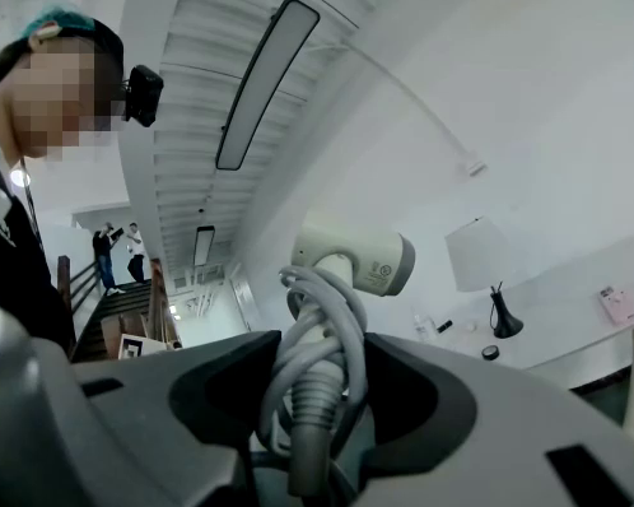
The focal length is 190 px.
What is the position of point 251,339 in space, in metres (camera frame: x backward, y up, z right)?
(-0.097, -0.046, -0.035)

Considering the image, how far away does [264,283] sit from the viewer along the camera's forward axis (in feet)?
8.41

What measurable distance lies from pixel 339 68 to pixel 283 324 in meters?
2.67

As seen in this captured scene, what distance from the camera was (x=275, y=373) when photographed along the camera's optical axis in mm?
101

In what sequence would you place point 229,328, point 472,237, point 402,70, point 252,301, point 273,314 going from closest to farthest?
point 472,237
point 402,70
point 273,314
point 252,301
point 229,328

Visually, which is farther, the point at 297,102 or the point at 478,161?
the point at 297,102

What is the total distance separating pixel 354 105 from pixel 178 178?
1.72 m

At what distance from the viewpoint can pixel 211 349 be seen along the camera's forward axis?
79 mm

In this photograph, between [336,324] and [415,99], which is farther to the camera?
[415,99]

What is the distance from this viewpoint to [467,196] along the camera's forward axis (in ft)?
2.36

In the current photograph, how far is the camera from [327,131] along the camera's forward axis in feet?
4.12

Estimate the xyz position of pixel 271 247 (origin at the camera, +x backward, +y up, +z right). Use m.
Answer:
(-2.191, 0.063, -0.518)

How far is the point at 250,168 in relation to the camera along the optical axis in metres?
1.91

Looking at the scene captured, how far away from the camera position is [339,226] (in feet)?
0.54

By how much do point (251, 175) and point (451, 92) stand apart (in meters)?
1.96

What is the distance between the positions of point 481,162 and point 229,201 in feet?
8.14

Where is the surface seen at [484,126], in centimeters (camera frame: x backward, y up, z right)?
(-57.4, 55.2, 73.7)

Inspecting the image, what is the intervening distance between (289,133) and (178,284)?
4.14m

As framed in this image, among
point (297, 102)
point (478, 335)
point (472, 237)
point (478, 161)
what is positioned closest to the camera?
point (472, 237)

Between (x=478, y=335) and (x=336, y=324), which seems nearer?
(x=336, y=324)

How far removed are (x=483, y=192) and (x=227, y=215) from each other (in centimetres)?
276.6

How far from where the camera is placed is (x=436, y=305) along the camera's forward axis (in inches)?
37.00

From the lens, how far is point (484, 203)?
26.39 inches
